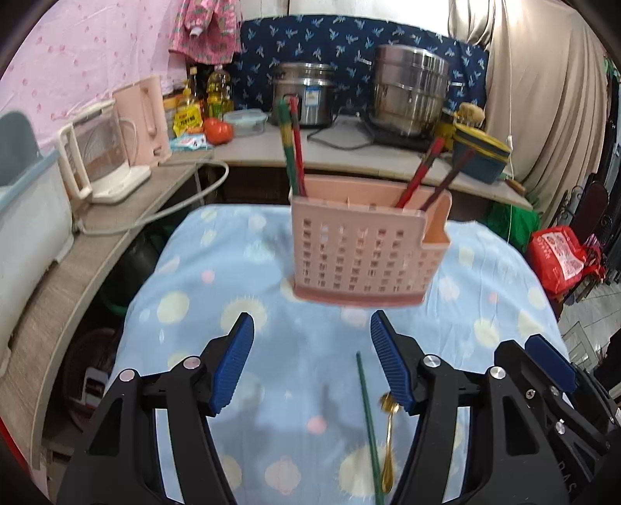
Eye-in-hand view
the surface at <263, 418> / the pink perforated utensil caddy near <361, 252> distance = 21 cm
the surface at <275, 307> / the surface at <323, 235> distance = 12 cm
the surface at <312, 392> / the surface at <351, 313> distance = 11 cm
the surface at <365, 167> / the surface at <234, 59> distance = 89 cm
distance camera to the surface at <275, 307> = 30 cm
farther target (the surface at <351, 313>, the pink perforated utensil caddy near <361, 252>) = The surface at <351, 313>
